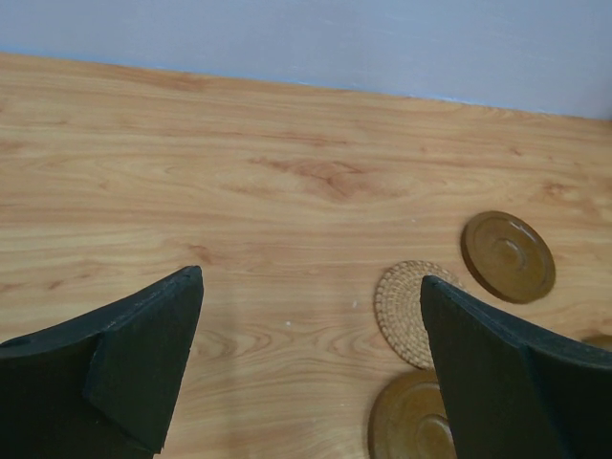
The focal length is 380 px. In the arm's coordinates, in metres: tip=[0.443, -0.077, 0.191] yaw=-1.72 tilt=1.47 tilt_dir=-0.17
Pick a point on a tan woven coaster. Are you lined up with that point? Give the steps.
Tan woven coaster: pixel (398, 291)
Going straight down, the gripper lands at: (261, 377)
Error right in the picture ≈ 0.121 m
Error up in the picture ≈ 0.087 m
Picture right, in the arm's axes = (cos(yaw), sin(yaw)) = (cos(-1.72), sin(-1.72)) = (-0.149, -0.989)
Picture up, in the arm's axes = (-sin(yaw), cos(yaw)) = (0.989, -0.149)
Move = error right × picture right + error up × picture up = 0.121 × (-0.149, -0.989) + 0.087 × (0.989, -0.149) = (0.068, -0.133) m
Goal = tip + move = (0.443, -0.077) + (0.068, -0.133) = (0.511, -0.210) m
Distance to move = √(0.068² + (-0.133)²) = 0.149 m
Lined up (within 0.02 m)? 0.149 ≥ 0.02, so no
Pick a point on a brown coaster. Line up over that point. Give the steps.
Brown coaster: pixel (507, 255)
Going straight down, the gripper lands at: (261, 377)
Error right in the picture ≈ 0.253 m
Error up in the picture ≈ 0.142 m
Picture right, in the arm's axes = (cos(yaw), sin(yaw)) = (cos(-1.72), sin(-1.72)) = (-0.149, -0.989)
Picture up, in the arm's axes = (-sin(yaw), cos(yaw)) = (0.989, -0.149)
Move = error right × picture right + error up × picture up = 0.253 × (-0.149, -0.989) + 0.142 × (0.989, -0.149) = (0.103, -0.271) m
Goal = tip + move = (0.443, -0.077) + (0.103, -0.271) = (0.546, -0.348) m
Distance to move = √(0.103² + (-0.271)²) = 0.290 m
Lined up before the move (within 0.02 m)? 0.290 ≥ 0.02, so no
